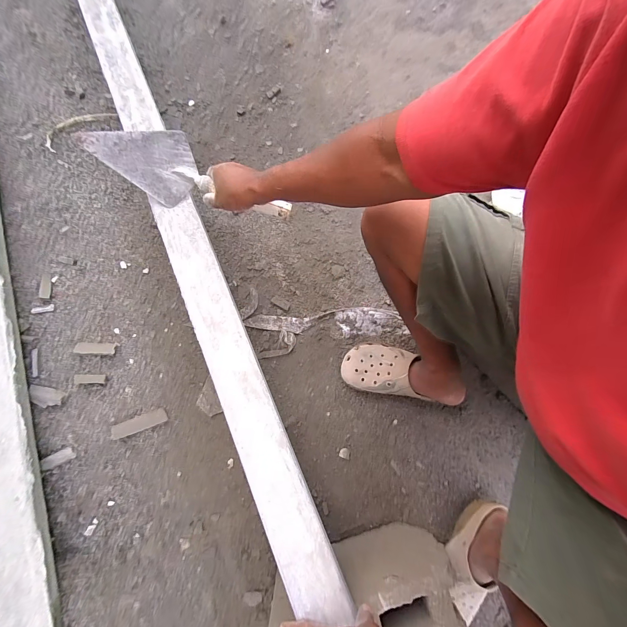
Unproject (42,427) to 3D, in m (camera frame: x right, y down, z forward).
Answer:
(-0.569, 0.239, 0.623)

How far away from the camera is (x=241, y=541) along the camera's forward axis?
61.4 cm

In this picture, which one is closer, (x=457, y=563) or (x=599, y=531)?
(x=599, y=531)

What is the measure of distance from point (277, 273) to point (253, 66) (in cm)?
66.0

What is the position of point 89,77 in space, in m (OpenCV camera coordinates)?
(-0.689, -0.725, 0.912)

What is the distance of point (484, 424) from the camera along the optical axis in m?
0.704

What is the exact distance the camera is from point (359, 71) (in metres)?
0.879

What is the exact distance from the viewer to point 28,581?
497mm

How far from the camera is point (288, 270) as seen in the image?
2.524ft

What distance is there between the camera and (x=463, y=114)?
0.753ft

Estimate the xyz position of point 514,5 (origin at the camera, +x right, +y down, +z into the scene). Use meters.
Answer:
(0.619, -0.949, 0.915)

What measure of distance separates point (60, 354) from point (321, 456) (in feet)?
2.049

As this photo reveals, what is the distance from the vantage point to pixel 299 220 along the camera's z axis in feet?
2.628

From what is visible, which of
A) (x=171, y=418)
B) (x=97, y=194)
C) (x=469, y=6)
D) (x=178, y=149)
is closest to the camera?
(x=178, y=149)

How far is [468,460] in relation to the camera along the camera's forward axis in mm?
685

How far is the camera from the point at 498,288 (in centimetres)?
43.0

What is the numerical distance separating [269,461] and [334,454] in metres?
0.245

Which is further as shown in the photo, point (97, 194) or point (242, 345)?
point (97, 194)

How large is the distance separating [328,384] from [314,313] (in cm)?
17.8

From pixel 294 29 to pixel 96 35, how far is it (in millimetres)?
555

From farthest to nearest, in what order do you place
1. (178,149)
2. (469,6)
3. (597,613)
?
(469,6)
(178,149)
(597,613)

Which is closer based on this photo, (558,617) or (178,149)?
(558,617)

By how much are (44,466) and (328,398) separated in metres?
0.598
